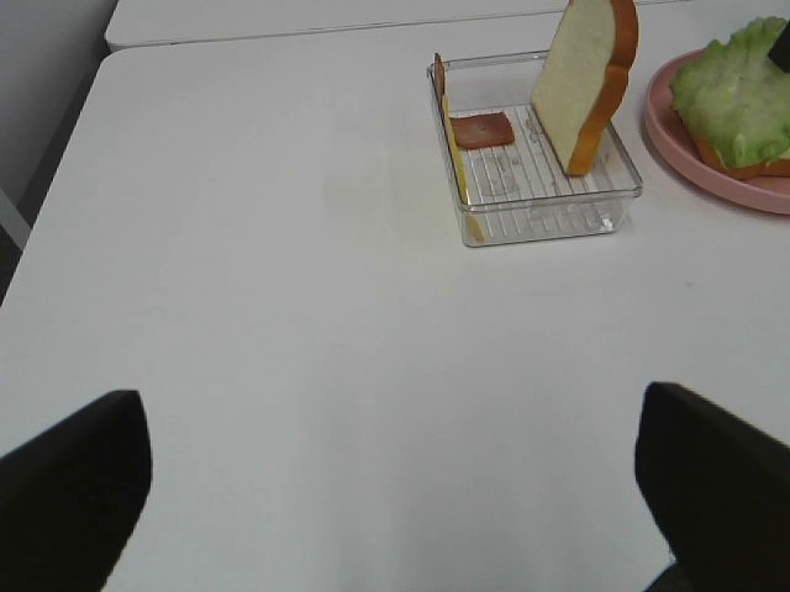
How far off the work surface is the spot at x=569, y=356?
0.0 centimetres.
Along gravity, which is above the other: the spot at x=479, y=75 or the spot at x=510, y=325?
The spot at x=479, y=75.
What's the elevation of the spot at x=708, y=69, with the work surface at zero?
5.9 centimetres.
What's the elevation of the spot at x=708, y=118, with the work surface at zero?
3.7 centimetres.
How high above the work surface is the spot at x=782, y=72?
7.3 centimetres.
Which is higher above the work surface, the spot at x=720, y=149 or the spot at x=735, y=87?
The spot at x=735, y=87.
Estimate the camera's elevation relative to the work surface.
35.2 centimetres.
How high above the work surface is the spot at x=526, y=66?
3.5 centimetres.
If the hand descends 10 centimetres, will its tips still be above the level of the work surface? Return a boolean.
True.
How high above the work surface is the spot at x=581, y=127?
4.8 centimetres.
